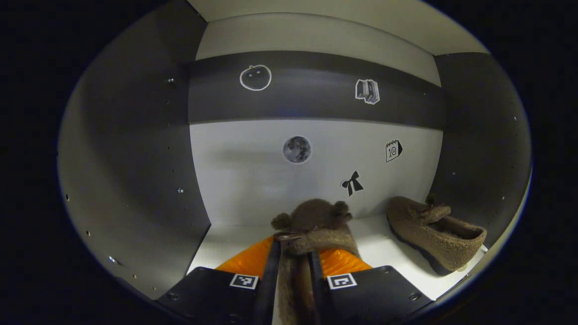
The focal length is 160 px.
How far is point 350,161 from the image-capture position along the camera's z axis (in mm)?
239

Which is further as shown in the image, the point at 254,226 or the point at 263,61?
the point at 254,226

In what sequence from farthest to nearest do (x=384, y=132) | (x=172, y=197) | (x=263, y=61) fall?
1. (x=384, y=132)
2. (x=263, y=61)
3. (x=172, y=197)

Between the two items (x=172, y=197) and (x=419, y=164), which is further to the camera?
(x=419, y=164)

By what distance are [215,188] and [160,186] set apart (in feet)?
0.356

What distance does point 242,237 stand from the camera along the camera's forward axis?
241 millimetres

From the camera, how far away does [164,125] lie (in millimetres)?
142

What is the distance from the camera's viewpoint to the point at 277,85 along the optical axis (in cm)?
19.6

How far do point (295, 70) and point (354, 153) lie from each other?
168 millimetres

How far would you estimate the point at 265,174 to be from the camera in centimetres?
23.8

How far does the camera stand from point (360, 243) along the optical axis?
0.712 feet

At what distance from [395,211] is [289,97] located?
0.276 metres

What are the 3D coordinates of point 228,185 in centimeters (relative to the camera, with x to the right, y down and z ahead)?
(-9.6, 4.2, 23.9)

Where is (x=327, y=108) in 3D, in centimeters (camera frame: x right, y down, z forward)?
(5.5, -8.7, 21.0)

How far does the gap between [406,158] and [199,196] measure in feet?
1.258

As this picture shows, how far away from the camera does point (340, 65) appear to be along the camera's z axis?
18.8 centimetres

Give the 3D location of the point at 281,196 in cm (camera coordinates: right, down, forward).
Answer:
(-1.3, 6.2, 25.1)

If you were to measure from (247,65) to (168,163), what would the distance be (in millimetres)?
183

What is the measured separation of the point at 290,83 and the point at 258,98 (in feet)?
0.167

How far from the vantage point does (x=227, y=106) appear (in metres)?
0.201

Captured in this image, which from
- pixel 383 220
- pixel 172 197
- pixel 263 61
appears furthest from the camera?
pixel 383 220

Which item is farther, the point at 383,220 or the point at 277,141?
the point at 383,220

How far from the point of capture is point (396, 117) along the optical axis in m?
0.217
